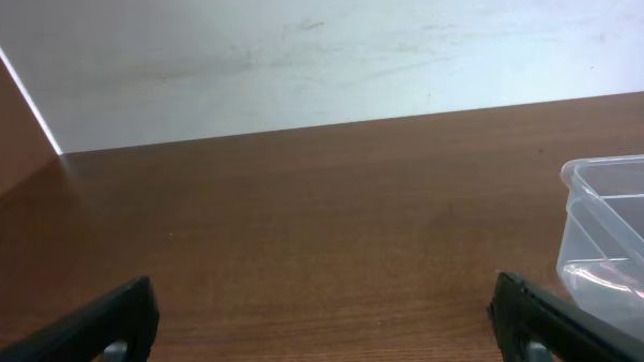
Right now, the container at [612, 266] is 20.3 cm from the gripper tips.
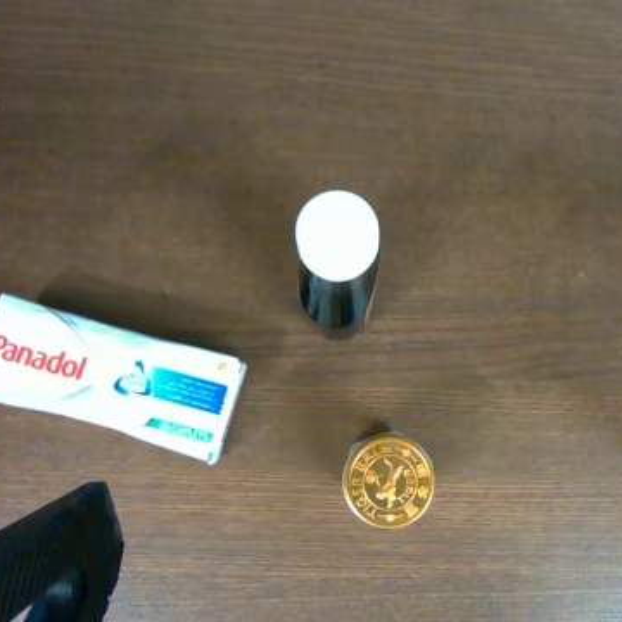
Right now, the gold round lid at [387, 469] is 15.2 cm from the gripper tips.
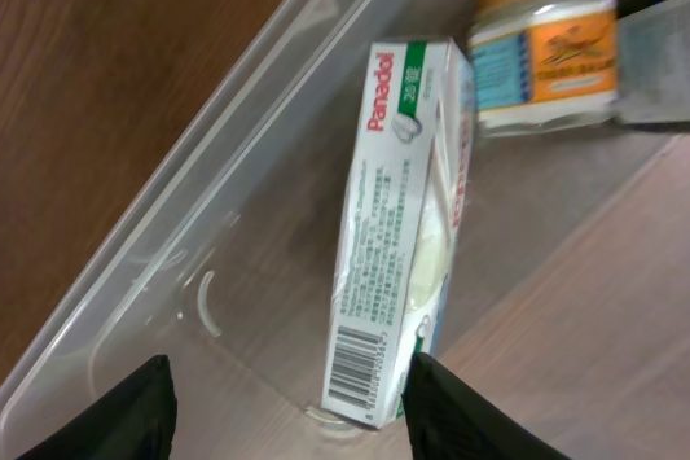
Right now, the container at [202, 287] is 11.3 cm from the gripper tips.
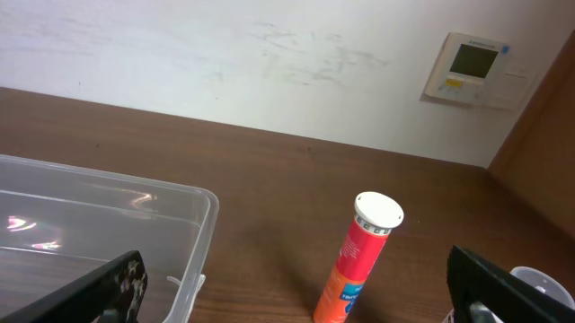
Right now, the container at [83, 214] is 23.7 cm from the gripper tips.
